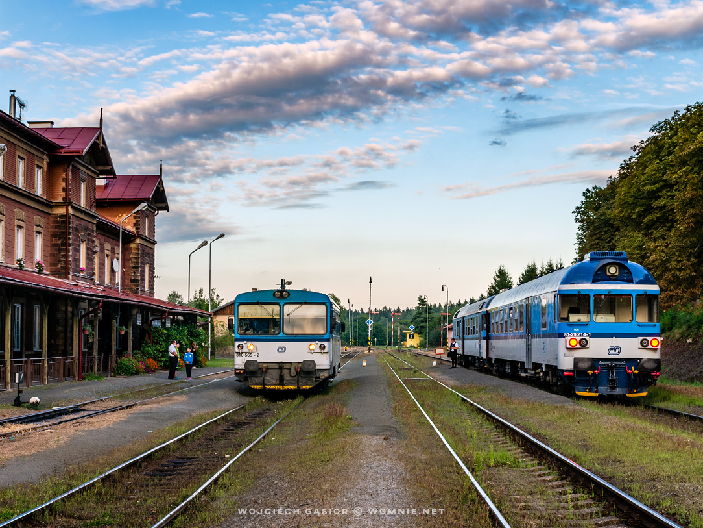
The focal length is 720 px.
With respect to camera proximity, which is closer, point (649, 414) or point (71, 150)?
point (649, 414)

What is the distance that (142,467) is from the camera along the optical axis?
1093cm

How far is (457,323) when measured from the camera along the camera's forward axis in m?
44.3

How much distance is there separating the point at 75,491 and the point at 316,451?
14.0 ft

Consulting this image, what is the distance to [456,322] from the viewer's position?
44.8 metres

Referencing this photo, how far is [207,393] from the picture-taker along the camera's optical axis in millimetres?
23419

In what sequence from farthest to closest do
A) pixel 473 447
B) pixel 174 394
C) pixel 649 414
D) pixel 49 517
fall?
pixel 174 394, pixel 649 414, pixel 473 447, pixel 49 517

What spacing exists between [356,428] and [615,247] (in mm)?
39520

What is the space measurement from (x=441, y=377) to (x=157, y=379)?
12492 millimetres

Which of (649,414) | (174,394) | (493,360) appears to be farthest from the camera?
(493,360)

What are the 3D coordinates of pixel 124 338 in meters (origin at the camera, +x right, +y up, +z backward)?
(-13.11, -4.30, -41.41)

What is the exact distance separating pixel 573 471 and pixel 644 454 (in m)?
1.57

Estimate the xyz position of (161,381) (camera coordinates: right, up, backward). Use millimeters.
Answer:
(-7710, -4754, -29110)

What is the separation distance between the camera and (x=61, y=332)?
102 feet

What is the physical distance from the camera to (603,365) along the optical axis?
58.9 feet

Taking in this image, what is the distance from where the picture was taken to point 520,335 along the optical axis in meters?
24.2

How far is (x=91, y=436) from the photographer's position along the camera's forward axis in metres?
13.9

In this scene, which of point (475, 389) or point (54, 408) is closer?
point (54, 408)

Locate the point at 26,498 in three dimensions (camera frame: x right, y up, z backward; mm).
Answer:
(-3884, -2801, -8577)

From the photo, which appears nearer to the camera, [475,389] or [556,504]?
[556,504]

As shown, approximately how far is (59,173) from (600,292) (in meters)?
24.5

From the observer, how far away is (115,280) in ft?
134

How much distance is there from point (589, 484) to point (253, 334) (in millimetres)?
13644
